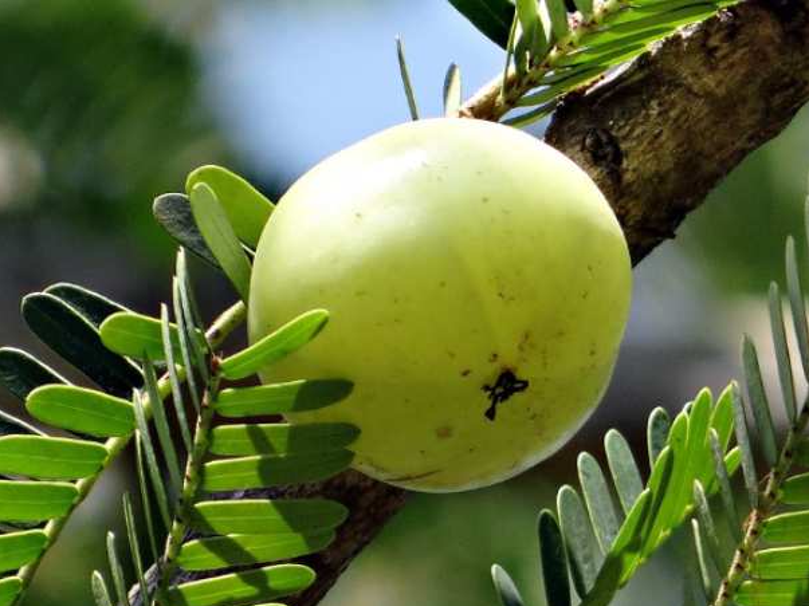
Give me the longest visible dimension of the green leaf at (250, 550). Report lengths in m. 0.013 m
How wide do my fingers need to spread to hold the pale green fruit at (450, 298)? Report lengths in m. 0.031 m
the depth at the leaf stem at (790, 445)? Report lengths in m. 0.185 m
